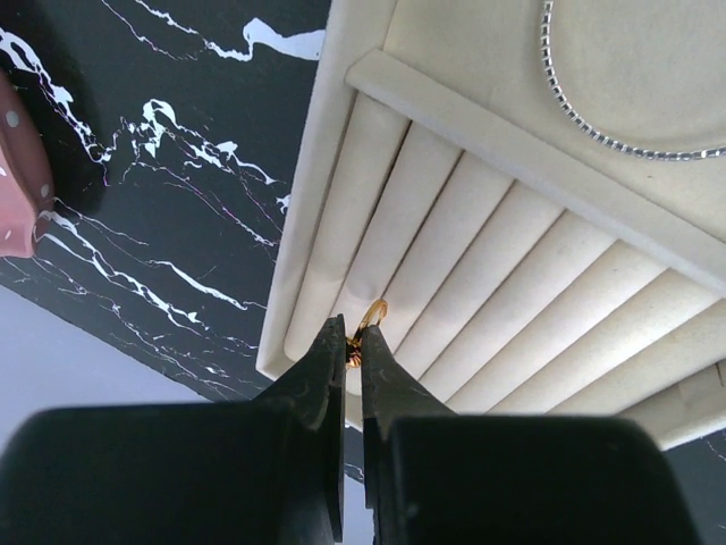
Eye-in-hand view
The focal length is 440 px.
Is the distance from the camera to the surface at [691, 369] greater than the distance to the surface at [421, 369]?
no
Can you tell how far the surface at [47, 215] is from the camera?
roughly 24.1 cm
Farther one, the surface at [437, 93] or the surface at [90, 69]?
the surface at [90, 69]
